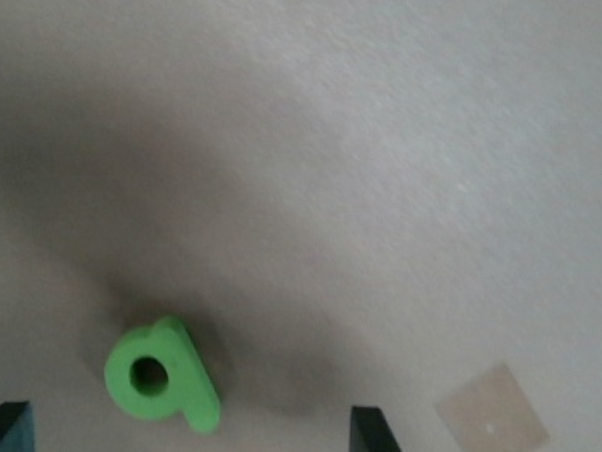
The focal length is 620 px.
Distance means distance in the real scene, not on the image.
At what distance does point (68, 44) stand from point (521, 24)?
0.384 ft

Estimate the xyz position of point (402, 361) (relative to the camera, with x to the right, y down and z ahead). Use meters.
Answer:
(0.028, 0.038, 0.181)

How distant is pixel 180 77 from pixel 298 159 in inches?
1.48

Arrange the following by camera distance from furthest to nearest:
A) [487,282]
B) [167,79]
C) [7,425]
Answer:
[487,282], [167,79], [7,425]

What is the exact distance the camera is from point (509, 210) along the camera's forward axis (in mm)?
175

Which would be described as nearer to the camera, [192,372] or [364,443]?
[364,443]

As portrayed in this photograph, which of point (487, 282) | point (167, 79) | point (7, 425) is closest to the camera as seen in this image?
point (7, 425)

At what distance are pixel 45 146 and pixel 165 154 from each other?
32 mm

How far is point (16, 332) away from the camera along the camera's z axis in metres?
0.17

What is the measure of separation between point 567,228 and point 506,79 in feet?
0.15

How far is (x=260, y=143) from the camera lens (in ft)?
0.53

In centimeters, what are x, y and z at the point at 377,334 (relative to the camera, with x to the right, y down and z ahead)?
(2.1, 3.0, 17.8)

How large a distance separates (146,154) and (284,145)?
3.6 cm

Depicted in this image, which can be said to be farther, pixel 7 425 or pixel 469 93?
pixel 469 93

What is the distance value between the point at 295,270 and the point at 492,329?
0.193 feet

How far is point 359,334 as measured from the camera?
0.18 m

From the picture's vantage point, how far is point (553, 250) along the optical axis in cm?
17.9

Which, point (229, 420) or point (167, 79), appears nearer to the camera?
point (167, 79)

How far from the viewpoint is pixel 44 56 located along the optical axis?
0.15 m

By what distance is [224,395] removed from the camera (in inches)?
6.99

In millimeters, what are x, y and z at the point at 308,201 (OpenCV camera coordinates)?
(2, -7, 168)

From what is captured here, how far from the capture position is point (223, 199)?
0.17 metres

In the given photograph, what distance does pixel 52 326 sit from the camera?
167 mm
